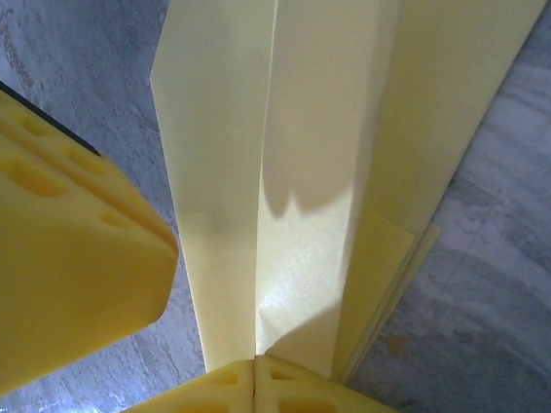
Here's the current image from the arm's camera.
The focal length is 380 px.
what in-plane offset gets the end effector aligned with the paper at (308, 195) in the wrist cam view 12 mm right, 43 mm up
Ignoring left-right and up-down, how far ahead of the fingers along the gripper's axis is the paper at (308, 195)? around 11 mm
